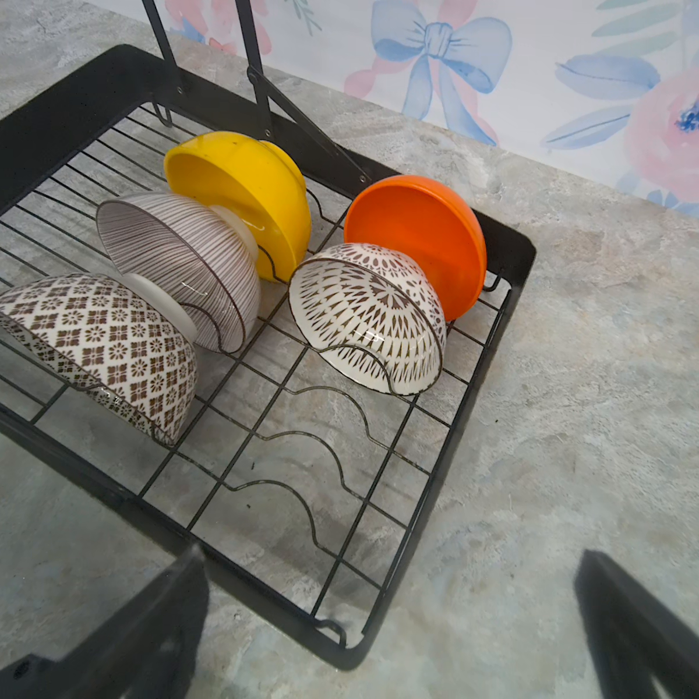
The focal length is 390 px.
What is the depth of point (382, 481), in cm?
28.5
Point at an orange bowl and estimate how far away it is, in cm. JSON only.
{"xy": [409, 214], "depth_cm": 27.7}
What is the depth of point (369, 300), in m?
0.299
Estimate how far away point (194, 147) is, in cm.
24.9
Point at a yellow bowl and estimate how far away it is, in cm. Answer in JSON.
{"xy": [231, 170], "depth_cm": 24.2}
